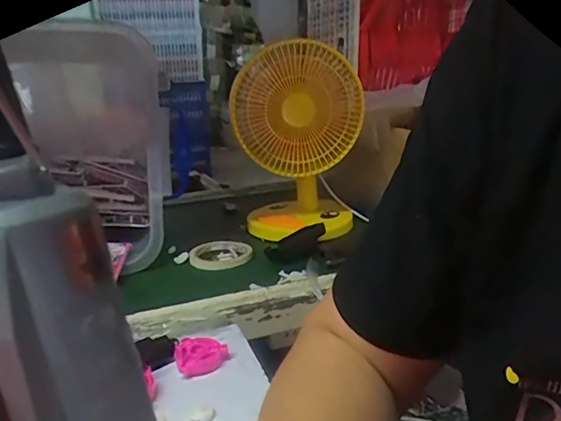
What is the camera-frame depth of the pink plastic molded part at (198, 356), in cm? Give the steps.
Edges: (174, 356), (229, 356)
Actual size across the view ≈ 5.9 cm
Size in pixels = 229 - 174 = 55 px
Focal length ≈ 500 px
Distance = focal length · actual size / size in pixels = 500 · 5.9 / 55 = 53.6 cm
